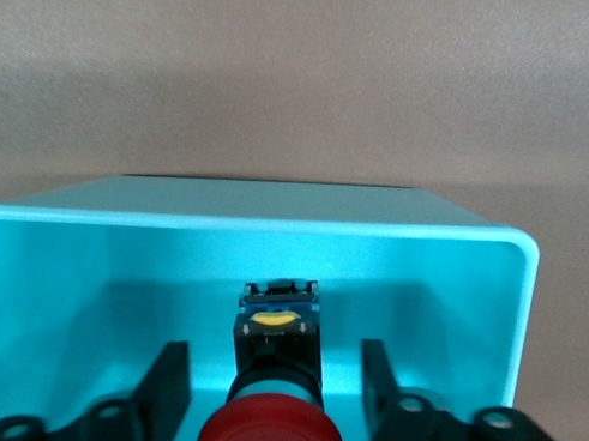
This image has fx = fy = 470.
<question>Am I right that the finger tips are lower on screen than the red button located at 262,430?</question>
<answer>No.</answer>
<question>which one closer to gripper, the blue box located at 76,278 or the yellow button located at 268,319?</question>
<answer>The yellow button.</answer>
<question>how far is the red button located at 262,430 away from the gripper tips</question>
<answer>Roughly 5.1cm.</answer>
